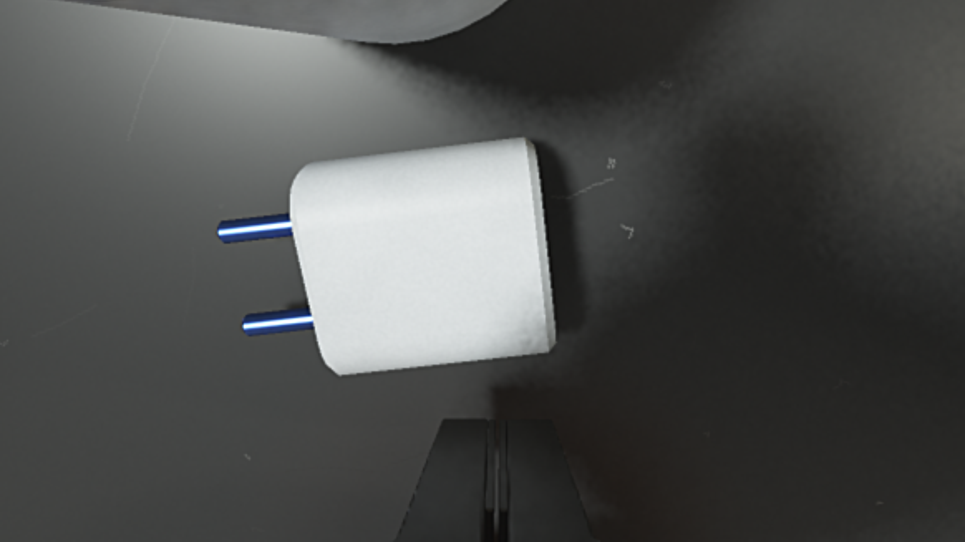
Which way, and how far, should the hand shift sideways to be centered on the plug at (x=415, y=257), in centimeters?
left by 1.4cm

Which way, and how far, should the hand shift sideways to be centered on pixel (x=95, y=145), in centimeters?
left by 7.9cm

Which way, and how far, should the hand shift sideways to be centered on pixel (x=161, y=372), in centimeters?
left by 7.4cm

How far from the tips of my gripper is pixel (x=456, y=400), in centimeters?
2.5cm

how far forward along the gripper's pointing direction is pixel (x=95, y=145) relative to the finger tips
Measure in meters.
0.012m

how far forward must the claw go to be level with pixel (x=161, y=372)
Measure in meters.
0.022m

